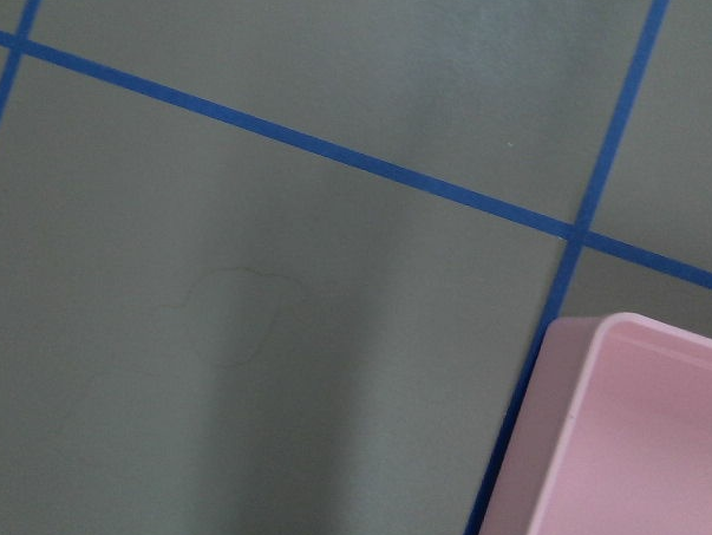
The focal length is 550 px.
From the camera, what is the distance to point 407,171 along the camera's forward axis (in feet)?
1.18

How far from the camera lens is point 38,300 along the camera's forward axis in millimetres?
377

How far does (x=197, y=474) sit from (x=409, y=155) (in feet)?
0.84

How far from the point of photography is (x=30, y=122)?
0.38m

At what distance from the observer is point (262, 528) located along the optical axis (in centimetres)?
36.6

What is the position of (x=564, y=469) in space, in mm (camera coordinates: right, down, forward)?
(134, 129, 351)

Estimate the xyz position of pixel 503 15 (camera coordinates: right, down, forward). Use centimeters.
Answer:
(9.7, -16.5, 35.7)

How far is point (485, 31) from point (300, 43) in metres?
0.12

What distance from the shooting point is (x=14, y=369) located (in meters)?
0.38

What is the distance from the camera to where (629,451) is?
349mm

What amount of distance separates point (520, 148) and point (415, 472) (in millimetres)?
224

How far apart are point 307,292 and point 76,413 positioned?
182mm

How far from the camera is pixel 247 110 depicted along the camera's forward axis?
368 millimetres

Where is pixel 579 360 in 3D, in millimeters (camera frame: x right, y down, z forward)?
(108, 45, 265)

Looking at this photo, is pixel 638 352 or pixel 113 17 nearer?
pixel 638 352

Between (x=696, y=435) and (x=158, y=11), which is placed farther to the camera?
(x=158, y=11)

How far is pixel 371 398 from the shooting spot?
0.36m

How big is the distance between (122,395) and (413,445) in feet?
0.66

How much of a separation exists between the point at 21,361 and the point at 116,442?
87 mm

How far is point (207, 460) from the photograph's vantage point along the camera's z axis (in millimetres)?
369
